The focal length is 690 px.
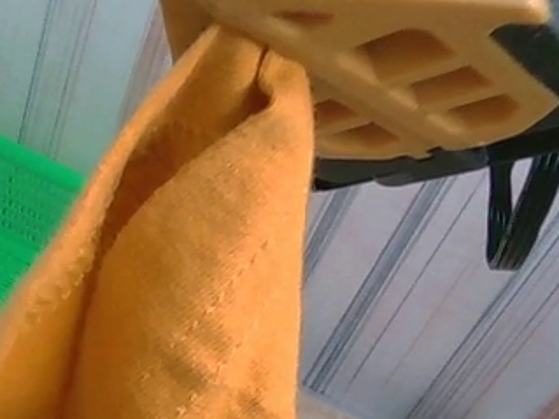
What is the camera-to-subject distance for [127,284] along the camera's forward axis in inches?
3.44

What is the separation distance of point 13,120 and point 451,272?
1.618ft

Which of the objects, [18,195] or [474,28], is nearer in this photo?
[474,28]

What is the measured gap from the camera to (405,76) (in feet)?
0.284

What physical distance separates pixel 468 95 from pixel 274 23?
3.1 centimetres

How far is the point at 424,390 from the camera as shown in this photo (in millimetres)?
744

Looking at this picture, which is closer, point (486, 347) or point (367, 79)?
point (367, 79)

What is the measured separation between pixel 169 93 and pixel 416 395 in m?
0.718

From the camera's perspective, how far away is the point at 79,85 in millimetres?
706

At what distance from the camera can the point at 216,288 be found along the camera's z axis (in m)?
0.084

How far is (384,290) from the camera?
0.713 meters

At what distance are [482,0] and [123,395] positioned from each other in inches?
2.45

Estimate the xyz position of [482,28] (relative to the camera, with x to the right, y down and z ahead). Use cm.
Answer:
(2.1, -1.9, 7.7)

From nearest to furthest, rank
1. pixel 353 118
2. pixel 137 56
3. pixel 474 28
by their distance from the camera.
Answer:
pixel 474 28 → pixel 353 118 → pixel 137 56

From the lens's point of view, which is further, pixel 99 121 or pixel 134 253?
pixel 99 121

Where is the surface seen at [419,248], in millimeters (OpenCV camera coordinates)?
(135, 39, 688)

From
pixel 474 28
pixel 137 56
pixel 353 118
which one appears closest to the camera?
pixel 474 28

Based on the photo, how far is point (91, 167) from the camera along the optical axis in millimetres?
739

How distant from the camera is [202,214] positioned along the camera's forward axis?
8.5 centimetres

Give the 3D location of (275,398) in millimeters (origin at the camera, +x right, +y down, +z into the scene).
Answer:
(-1, 25, 91)

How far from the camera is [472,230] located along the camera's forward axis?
2.199ft

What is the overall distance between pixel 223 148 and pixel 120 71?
0.639 meters
